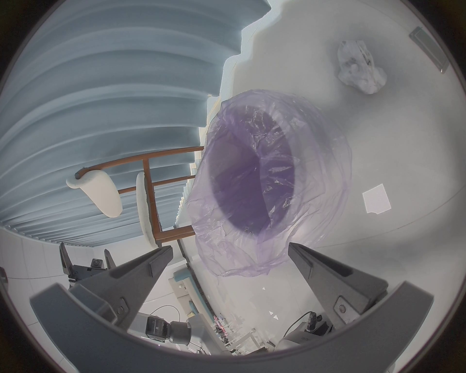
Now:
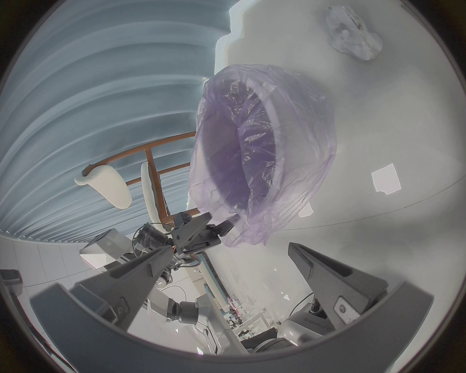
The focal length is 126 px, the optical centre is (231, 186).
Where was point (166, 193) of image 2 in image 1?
[157, 205]
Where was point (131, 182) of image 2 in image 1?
[123, 191]
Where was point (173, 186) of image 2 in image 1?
[165, 199]
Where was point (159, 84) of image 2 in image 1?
[164, 95]
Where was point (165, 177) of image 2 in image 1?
[158, 188]
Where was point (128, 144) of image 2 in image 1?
[125, 151]
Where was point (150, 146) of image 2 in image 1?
[149, 156]
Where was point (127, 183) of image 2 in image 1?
[119, 191]
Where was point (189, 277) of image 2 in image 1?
[174, 292]
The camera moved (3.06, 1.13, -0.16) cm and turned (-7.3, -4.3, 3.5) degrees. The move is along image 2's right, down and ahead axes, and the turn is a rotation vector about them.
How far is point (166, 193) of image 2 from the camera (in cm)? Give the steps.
Same point in image 1: (157, 205)
Lens distortion: too large to triangulate
Depth ≈ 156.4 cm
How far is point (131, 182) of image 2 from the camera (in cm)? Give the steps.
Same point in image 1: (123, 191)
Lens distortion: too large to triangulate
Depth ≈ 70.8 cm
